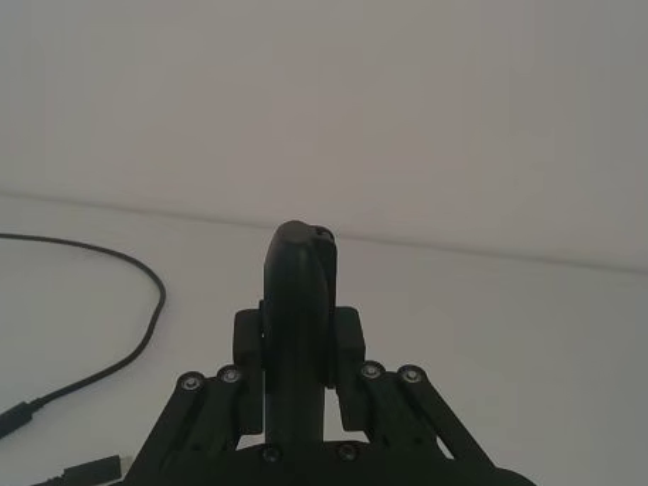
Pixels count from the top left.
What's the range from the camera to point (109, 104)?
=> About 57.8 cm.
what depth is point (94, 371) at
=> About 33.6 cm.
Does point (644, 408) or point (427, 322) sit farther from the camera?
=> Point (427, 322).
need distance point (427, 322) to point (135, 14)
=> About 40.0 cm.
How far away does point (109, 342) sit from the point where this was shot?
=> About 36.2 cm.
Tell me the distance between the camera and point (246, 282).
=> About 43.8 cm.
Camera-to-point (135, 14) range?
=> About 52.5 cm.
